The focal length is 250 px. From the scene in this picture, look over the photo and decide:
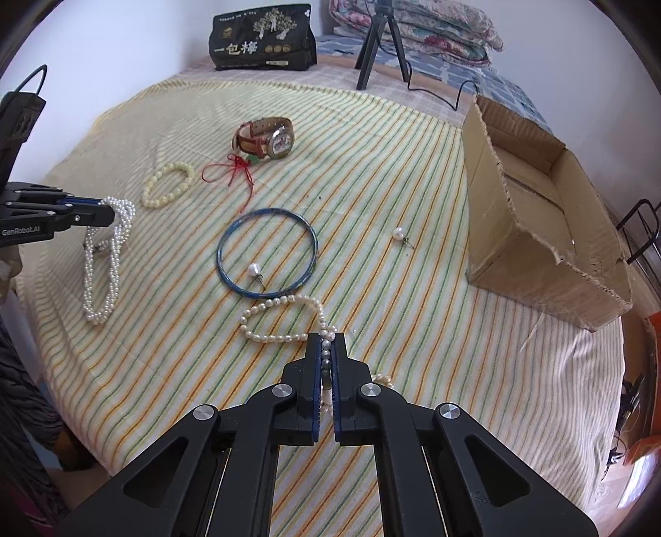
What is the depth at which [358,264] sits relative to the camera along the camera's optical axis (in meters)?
0.163

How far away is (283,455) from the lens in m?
0.108

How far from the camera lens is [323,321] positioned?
145 millimetres

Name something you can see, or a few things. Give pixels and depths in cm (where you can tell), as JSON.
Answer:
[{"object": "cardboard box", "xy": [536, 214], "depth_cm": 19.7}, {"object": "thin pearl strand", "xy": [280, 305]}]

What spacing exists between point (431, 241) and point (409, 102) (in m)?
0.276

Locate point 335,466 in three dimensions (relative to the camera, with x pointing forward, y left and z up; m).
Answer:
(0.105, -0.005, -0.101)

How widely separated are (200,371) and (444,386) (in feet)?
0.466

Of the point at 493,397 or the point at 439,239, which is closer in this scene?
the point at 493,397

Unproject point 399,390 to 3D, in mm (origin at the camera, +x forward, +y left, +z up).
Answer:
(126, -41, -64)

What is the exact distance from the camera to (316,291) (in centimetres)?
15.4

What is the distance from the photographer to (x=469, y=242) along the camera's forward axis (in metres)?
0.173

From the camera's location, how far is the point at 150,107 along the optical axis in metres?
0.300

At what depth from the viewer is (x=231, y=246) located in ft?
0.550

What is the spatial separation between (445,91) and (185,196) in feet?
1.644

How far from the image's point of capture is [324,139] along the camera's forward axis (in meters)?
0.231

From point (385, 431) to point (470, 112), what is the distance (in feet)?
1.010

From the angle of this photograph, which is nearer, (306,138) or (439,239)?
(439,239)

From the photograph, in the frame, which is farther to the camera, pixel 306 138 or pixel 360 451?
pixel 306 138
